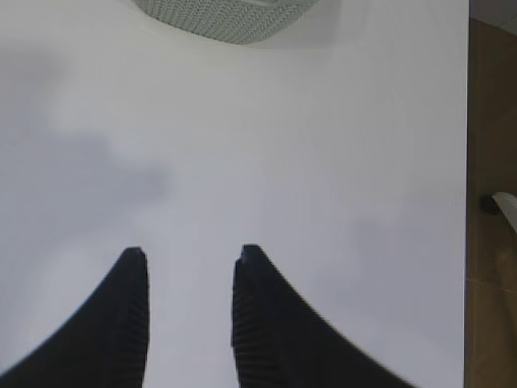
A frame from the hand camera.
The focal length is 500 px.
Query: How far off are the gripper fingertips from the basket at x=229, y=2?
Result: The gap from the gripper tips to the basket at x=229, y=2 is around 25.8 centimetres.
